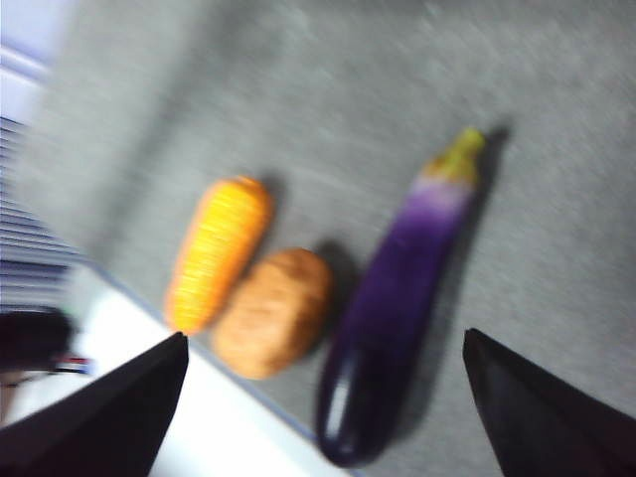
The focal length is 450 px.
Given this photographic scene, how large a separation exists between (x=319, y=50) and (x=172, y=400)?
313 mm

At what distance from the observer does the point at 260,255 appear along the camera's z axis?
0.356 meters

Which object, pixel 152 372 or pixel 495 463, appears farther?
pixel 495 463

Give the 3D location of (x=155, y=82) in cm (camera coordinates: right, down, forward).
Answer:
(-18.4, -16.7, 48.6)

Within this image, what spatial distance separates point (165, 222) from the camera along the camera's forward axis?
1.432 feet

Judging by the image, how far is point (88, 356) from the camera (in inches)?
18.73

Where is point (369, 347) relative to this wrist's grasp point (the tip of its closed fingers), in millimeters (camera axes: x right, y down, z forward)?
(21, 28, 109)

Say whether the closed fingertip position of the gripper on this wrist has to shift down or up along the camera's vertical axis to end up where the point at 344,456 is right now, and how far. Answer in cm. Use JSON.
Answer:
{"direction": "down", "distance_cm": 8.4}

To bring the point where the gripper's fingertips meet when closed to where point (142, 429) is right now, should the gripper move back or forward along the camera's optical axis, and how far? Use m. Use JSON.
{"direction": "back", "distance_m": 0.026}

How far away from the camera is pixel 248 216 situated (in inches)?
13.18

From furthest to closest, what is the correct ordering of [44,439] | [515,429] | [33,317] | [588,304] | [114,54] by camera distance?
[114,54]
[33,317]
[588,304]
[515,429]
[44,439]

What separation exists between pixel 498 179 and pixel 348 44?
6.38 inches

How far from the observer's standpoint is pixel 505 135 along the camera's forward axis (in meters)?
0.263

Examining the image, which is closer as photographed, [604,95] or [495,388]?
[495,388]

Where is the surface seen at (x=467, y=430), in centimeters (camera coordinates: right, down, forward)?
(7.8, 10.7, 24.9)

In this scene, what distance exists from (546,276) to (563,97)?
99 millimetres

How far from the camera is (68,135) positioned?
58.5 centimetres

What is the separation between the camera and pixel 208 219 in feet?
1.109

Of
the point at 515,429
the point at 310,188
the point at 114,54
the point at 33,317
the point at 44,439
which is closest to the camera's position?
the point at 44,439

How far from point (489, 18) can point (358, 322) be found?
0.674ft

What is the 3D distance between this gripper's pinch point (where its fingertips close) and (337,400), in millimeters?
121

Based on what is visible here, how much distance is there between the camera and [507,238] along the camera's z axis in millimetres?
253

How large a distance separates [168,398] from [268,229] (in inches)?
9.92

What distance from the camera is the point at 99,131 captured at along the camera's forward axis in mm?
537

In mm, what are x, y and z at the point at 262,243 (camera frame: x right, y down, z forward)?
(-50, 5, 357)

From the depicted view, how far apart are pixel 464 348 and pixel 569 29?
0.726 ft

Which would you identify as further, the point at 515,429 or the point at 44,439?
the point at 515,429
